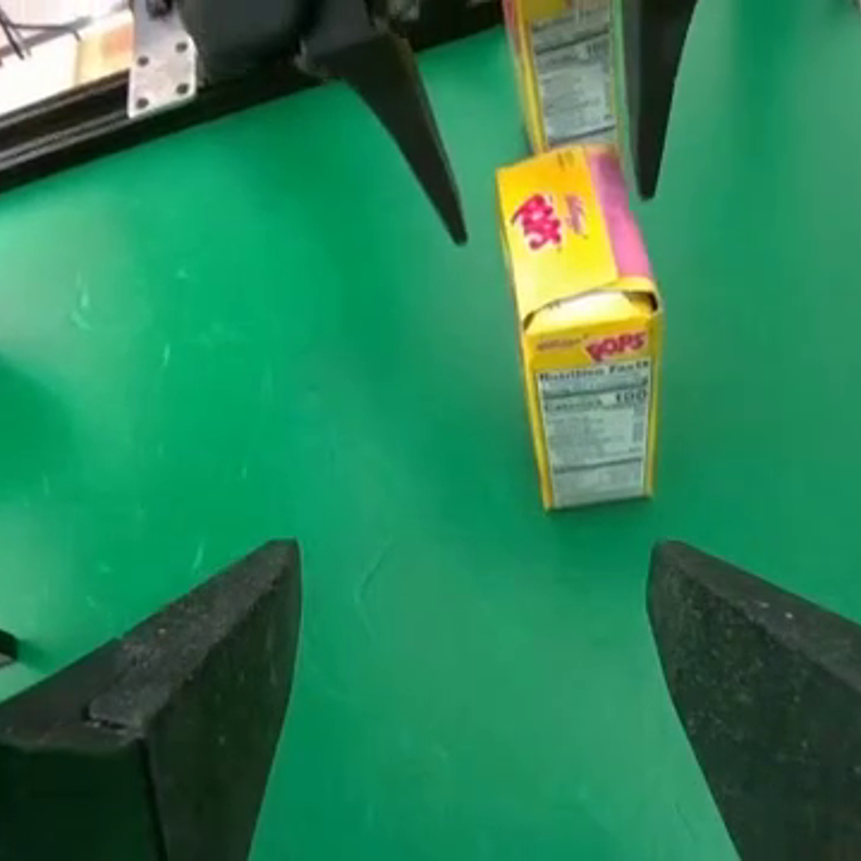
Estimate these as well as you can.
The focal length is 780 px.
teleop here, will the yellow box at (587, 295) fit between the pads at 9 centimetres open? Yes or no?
yes
